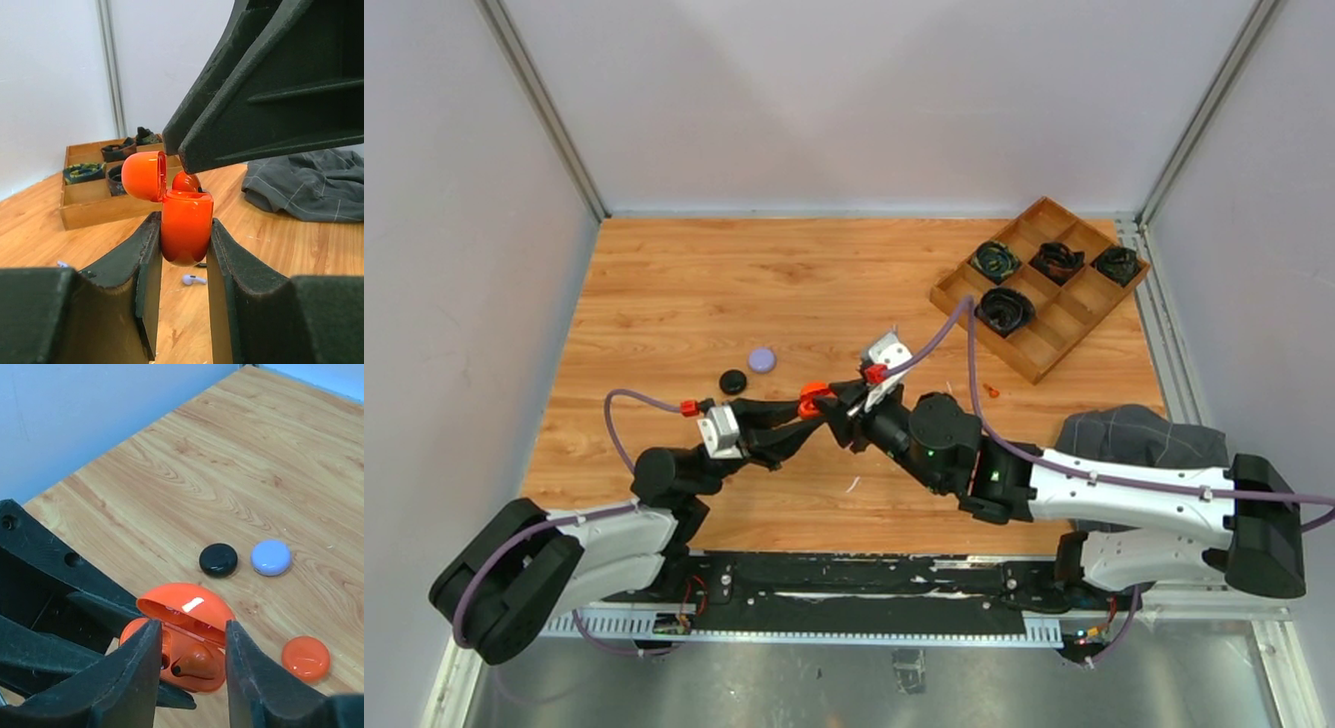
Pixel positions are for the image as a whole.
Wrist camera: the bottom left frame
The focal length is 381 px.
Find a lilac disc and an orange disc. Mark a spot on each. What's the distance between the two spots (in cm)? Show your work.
Lilac disc: at (270, 557), depth ≈ 46.7 cm
Orange disc: at (304, 656), depth ≈ 38.6 cm
Offset in the image plane ≈ 10.7 cm
Depth offset = 46.7 - 38.6 = 8.1 cm
Straight-line distance = √(offset in the image plane² + depth offset²) = √(10.7² + 8.1²) = 13.4 cm
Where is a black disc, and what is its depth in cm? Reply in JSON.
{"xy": [218, 559], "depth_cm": 47.7}
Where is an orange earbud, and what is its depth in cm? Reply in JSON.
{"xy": [195, 664], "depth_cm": 15.7}
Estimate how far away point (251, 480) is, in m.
0.583
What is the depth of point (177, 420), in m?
0.709
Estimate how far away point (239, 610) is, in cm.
45.2
